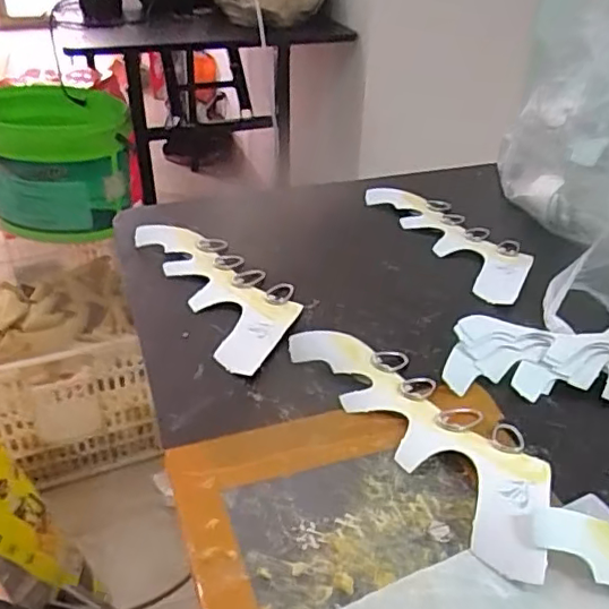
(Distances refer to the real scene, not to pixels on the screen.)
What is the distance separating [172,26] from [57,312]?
0.727 metres

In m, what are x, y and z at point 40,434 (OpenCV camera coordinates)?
(-0.503, 0.246, 1.222)

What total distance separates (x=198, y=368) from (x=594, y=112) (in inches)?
16.36

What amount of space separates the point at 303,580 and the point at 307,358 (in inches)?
7.02

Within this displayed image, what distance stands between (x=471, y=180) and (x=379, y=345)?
1.162ft

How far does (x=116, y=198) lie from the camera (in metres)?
1.394

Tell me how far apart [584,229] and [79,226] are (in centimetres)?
111.5

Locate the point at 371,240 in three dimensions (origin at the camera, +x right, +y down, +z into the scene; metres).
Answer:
(0.068, -0.064, 0.646)

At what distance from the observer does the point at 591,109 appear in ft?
1.889

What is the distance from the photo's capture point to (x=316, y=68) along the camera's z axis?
144.4 cm

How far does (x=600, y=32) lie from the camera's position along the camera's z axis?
0.591 m

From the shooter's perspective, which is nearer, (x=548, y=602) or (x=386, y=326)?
(x=548, y=602)

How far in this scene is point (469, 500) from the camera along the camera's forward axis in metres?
0.376

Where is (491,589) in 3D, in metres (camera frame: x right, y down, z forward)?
(0.095, 0.145, 0.327)

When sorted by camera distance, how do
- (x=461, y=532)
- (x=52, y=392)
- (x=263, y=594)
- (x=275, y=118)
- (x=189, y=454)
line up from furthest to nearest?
(x=275, y=118) > (x=52, y=392) > (x=189, y=454) > (x=461, y=532) > (x=263, y=594)

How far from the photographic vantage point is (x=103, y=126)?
139.6 centimetres

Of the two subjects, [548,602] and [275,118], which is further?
[275,118]

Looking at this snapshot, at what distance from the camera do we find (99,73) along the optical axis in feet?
6.864

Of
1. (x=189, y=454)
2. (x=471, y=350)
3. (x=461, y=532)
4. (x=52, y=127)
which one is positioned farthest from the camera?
(x=52, y=127)

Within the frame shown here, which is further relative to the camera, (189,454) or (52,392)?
(52,392)

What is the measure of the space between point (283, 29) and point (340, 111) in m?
0.233

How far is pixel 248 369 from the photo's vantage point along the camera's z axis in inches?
18.24

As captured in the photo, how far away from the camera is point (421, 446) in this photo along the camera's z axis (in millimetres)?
403
